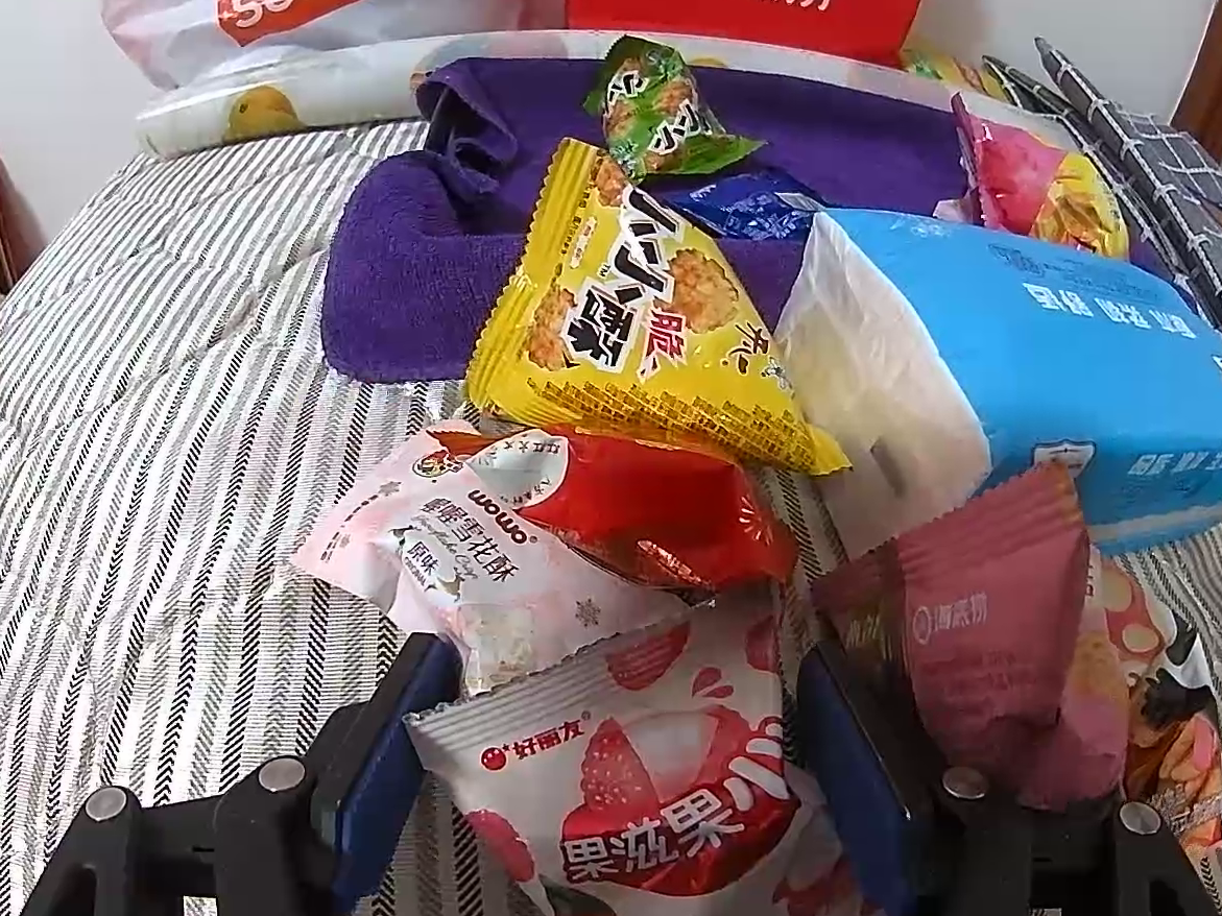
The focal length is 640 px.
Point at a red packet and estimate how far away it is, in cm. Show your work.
Position in the image: (668, 519)
Endpoints: (605, 566), (626, 439)
Apparent span = √((626 - 605)² + (566 - 439)²) = 129 px
Real span ≈ 2.2 cm
Distance from the camera = focal length · real span / apparent span = 640 · 2.2 / 129 = 10.9 cm
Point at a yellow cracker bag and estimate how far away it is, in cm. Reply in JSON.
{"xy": [626, 331], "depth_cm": 13.2}
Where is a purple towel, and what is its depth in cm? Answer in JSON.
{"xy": [407, 279], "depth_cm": 15.3}
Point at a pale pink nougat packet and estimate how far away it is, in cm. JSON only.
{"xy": [459, 571], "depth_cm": 10.5}
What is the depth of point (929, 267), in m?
0.125
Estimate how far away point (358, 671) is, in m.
0.118
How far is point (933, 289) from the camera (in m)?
0.120
